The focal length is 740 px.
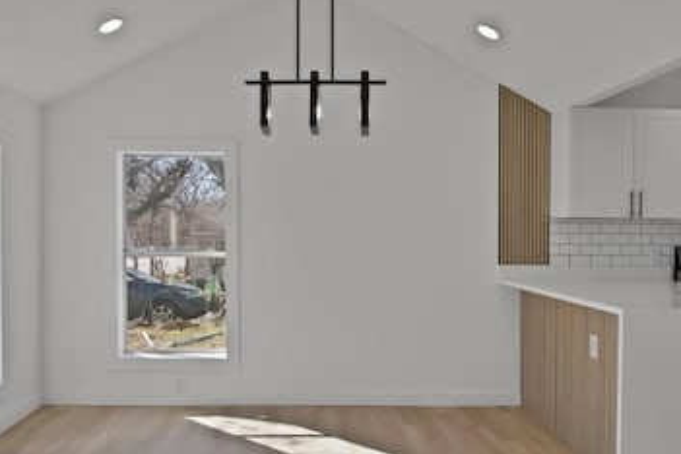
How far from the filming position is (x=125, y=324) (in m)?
5.42

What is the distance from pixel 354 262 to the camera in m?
5.43

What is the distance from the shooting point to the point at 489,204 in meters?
5.51

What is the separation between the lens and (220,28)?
5.43m

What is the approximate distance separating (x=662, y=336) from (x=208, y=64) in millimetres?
3542

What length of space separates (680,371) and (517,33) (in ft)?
7.02

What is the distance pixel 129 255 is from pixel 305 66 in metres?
1.91

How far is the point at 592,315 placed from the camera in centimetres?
408

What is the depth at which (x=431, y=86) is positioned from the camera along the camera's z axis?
5502 millimetres

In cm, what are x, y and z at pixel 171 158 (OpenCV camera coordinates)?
(-126, -51, 549)

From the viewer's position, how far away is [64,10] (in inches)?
157

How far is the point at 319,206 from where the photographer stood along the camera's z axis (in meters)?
5.42

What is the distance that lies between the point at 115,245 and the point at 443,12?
279cm

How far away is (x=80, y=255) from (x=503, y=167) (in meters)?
3.16

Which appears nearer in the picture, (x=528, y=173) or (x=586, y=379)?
(x=586, y=379)

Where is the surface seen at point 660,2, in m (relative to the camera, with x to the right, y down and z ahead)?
(1.43, -1.00, 3.40)

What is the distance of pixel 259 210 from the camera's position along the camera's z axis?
5.39m

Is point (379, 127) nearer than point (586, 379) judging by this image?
No

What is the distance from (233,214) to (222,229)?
0.18 meters

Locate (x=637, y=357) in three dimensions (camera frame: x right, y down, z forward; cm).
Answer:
(138, 61, 349)

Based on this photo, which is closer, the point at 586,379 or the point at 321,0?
the point at 586,379
